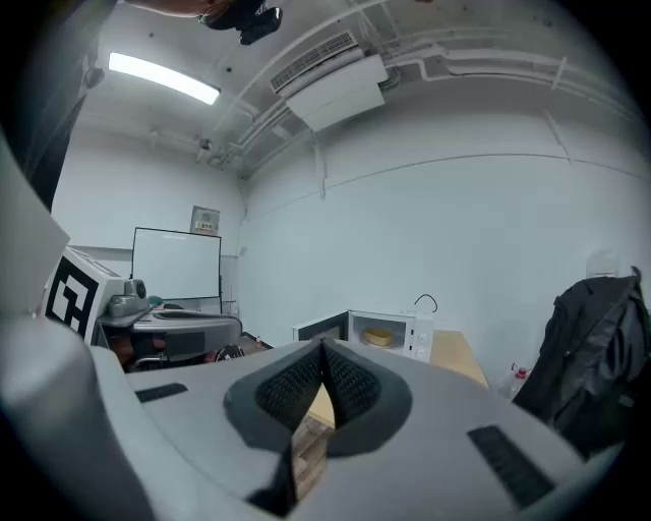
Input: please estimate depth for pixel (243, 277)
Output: 224.9 cm
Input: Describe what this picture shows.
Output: A fisheye view over a grey and black gripper in a white-walled room, with an open microwave, a whiteboard, a dark jacket and an air conditioner up by the ceiling.
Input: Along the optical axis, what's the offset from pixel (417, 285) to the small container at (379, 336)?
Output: -24.1 cm
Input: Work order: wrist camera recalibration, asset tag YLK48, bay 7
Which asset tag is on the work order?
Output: YLK48
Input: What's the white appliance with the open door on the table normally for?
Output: It's a microwave, used to heat food.
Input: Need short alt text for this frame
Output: Gripper view of an open microwave
